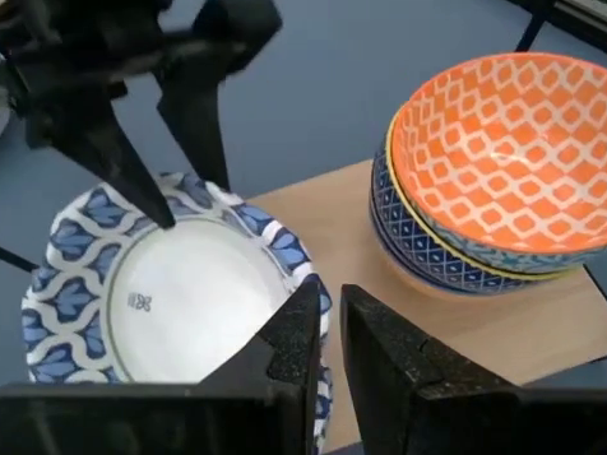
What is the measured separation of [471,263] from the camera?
7.35 inches

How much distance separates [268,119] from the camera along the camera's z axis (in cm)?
43.9

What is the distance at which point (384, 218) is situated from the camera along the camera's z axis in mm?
226

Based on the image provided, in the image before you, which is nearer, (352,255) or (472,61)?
(472,61)

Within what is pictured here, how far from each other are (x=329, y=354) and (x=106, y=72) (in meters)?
0.221

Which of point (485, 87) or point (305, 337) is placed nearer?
point (305, 337)

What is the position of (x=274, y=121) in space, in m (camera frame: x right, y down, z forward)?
(-0.031, -0.111, 0.436)

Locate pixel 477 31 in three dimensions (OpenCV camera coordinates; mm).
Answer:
(192, -218, 463)

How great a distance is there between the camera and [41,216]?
0.412 metres

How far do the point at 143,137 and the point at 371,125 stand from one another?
244 millimetres

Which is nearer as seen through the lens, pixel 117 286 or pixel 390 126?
pixel 390 126

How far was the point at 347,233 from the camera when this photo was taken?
328 millimetres

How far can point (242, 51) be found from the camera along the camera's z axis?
0.231 meters

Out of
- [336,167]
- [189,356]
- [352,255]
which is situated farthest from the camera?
[336,167]

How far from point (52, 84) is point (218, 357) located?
0.163 meters

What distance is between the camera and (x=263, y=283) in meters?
0.241

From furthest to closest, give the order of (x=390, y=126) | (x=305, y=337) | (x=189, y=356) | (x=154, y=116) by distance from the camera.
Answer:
(x=154, y=116) → (x=189, y=356) → (x=390, y=126) → (x=305, y=337)

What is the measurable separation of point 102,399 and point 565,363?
1.006 feet

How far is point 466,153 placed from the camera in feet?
0.804

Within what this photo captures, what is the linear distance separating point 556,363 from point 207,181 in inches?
9.71

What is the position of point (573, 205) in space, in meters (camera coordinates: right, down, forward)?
(0.140, -0.011, 0.218)

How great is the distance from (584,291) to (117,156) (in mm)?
306

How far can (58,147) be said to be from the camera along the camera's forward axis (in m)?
0.200
